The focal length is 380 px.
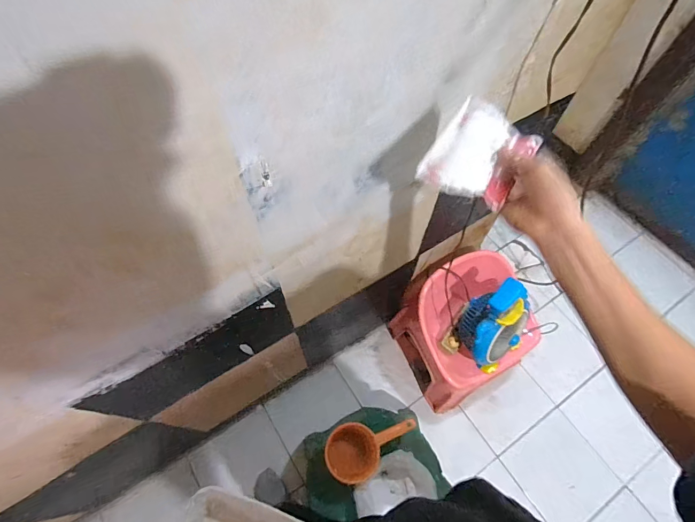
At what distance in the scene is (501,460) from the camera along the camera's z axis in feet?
4.101

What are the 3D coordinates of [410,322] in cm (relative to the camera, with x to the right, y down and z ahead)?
(20.7, 20.1, 123.5)

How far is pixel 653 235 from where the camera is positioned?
1639mm

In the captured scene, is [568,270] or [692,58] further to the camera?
[692,58]

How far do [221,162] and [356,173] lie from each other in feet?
0.740

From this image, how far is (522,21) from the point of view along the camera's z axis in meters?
0.518

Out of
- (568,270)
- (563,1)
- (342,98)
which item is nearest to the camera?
(568,270)

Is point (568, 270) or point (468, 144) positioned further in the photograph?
point (468, 144)

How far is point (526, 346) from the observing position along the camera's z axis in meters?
1.166

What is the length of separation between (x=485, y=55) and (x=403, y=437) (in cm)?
90.3

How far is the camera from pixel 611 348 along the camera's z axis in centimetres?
37.9

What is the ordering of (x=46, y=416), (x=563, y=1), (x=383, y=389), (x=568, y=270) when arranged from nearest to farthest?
(x=568, y=270)
(x=563, y=1)
(x=46, y=416)
(x=383, y=389)

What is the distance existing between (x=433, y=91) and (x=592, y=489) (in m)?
1.362

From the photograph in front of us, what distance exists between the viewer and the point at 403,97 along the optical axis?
1.646 feet

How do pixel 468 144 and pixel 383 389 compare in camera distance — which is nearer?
pixel 468 144

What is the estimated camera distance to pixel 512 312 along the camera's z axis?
98.0 centimetres

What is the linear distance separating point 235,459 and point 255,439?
0.082 meters

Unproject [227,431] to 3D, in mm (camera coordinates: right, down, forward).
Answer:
(-393, 557, 1228)

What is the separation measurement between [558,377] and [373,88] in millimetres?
1313

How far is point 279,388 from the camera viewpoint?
1317 millimetres

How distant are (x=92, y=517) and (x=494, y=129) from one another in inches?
54.84

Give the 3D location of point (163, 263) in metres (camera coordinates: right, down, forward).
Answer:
(-0.245, 0.004, 0.498)

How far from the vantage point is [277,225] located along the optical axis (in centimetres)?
56.3
